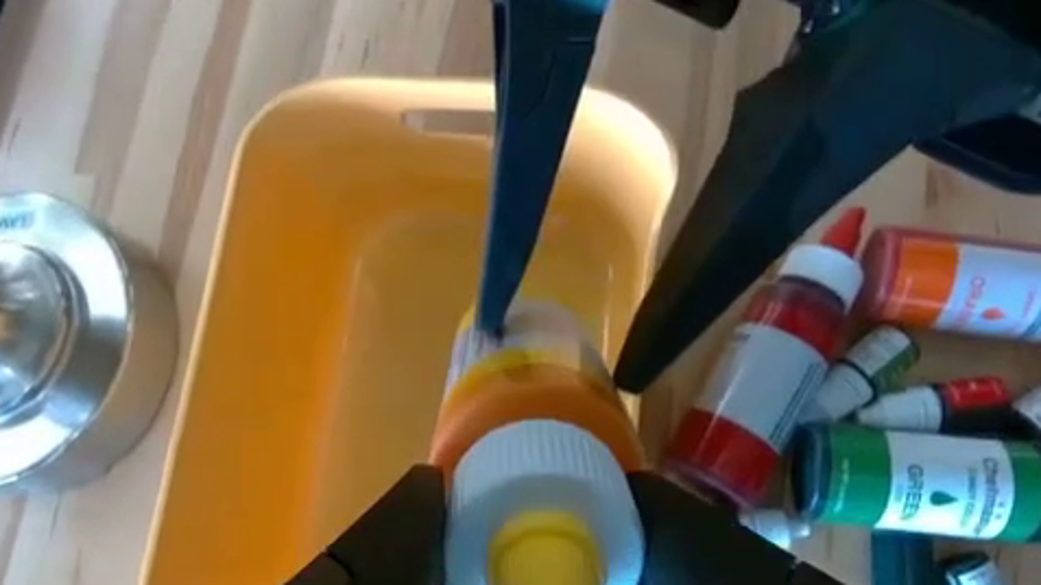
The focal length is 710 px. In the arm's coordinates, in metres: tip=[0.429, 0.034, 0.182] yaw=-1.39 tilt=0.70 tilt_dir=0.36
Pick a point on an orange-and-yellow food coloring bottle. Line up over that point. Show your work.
Orange-and-yellow food coloring bottle: at (533, 457)
Where the gripper would land: (557, 507)
Gap right in the image ≈ -0.002 m
Gap up in the image ≈ 0.004 m
Image right, in the arm's axes = (cos(yaw), sin(yaw)) = (cos(-1.39), sin(-1.39)) = (0.180, -0.984)
Image up, in the arm's axes = (-sin(yaw), cos(yaw)) = (0.984, 0.180)
Move = gap right × image right + gap up × image up = -0.002 × (0.180, -0.984) + 0.004 × (0.984, 0.180) = (0.004, 0.003) m
Goal = tip + move = (0.429, 0.034) + (0.004, 0.003) = (0.433, 0.037) m
Length of the move = √(0.004² + 0.003²) = 0.005 m
Lined up before moving (within 0.02 m)? 0.005 < 0.02, so yes
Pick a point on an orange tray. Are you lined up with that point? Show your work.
Orange tray: at (302, 359)
Where the gripper would land: (557, 507)
Gap right in the image ≈ -0.112 m
Gap up in the image ≈ 0.088 m
Image right, in the arm's axes = (cos(yaw), sin(yaw)) = (cos(-1.39), sin(-1.39)) = (0.180, -0.984)
Image up, in the arm's axes = (-sin(yaw), cos(yaw)) = (0.984, 0.180)
Move = gap right × image right + gap up × image up = -0.112 × (0.180, -0.984) + 0.088 × (0.984, 0.180) = (0.066, 0.126) m
Goal = tip + move = (0.429, 0.034) + (0.066, 0.126) = (0.495, 0.160) m
Length of the move = √(0.066² + 0.126²) = 0.142 m
Lined up (within 0.02 m)? 0.142 ≥ 0.02, so no
